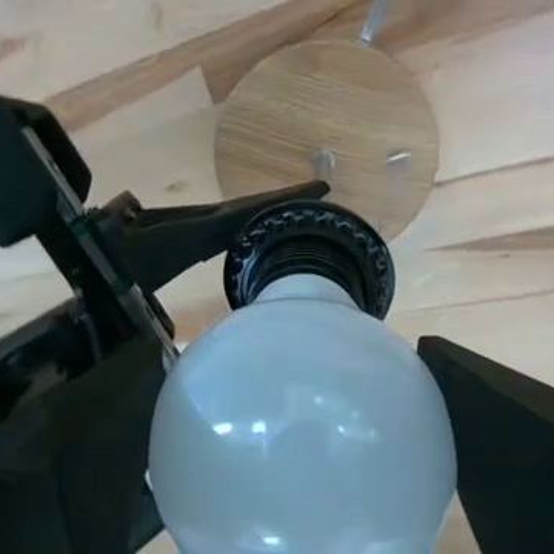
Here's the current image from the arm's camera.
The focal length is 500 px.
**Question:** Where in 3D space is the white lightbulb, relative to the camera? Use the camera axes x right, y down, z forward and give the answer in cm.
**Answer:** (0.7, 2.5, 8.0)

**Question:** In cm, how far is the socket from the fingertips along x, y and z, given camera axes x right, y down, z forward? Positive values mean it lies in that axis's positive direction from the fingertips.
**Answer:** (0.3, -2.2, 3.5)

